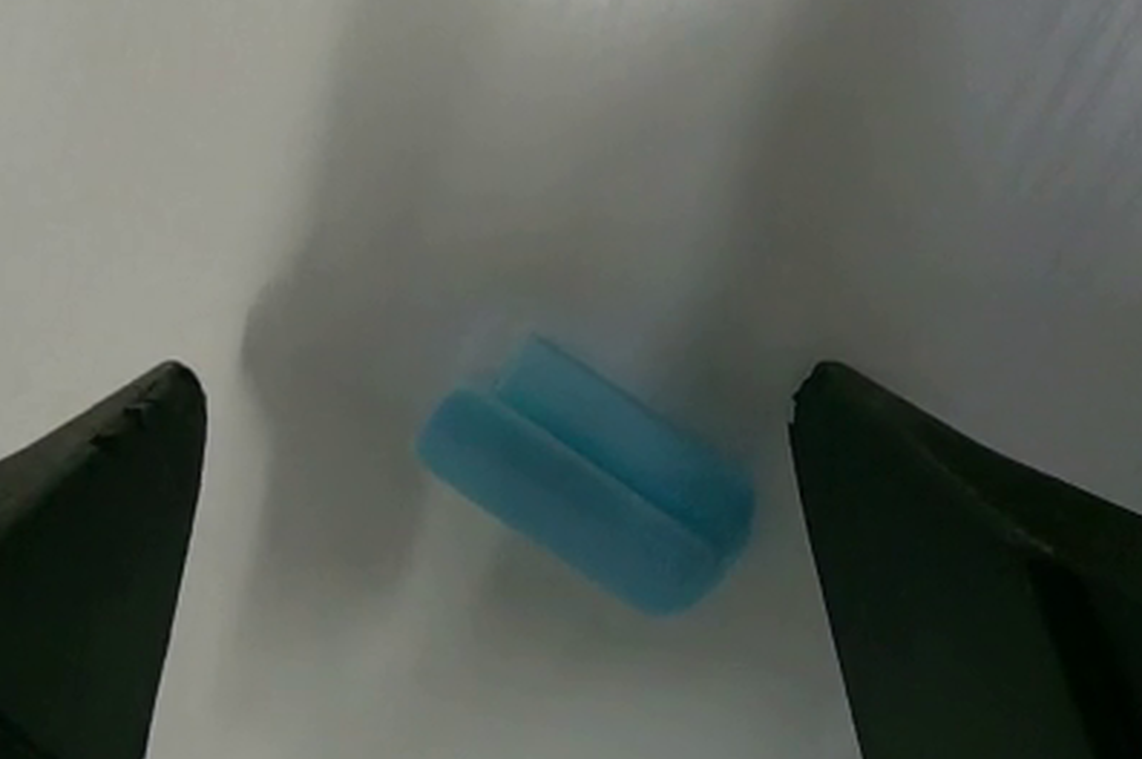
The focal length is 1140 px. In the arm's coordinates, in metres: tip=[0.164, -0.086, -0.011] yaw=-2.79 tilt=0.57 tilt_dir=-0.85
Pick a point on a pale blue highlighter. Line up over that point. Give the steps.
Pale blue highlighter: pixel (562, 452)
Going straight down, the gripper lands at: (499, 392)
Error right in the picture ~ 0.009 m
Error up in the picture ~ -0.003 m
Picture right, in the arm's axes = (cos(yaw), sin(yaw)) = (cos(-2.79), sin(-2.79)) = (-0.939, -0.344)
Picture up, in the arm's axes = (-sin(yaw), cos(yaw)) = (0.344, -0.939)
Move = error right * picture right + error up * picture up = 0.009 * (-0.939, -0.344) + (-0.003) * (0.344, -0.939) = (-0.009, 0.000) m
New position = tip + move = (0.164, -0.086) + (-0.009, 0.000) = (0.155, -0.086) m
Length of the move = sqrt((-0.009)**2 + 0.000**2) = 0.009 m
Lined up before moving (within 0.02 m)? 0.009 < 0.02, so yes
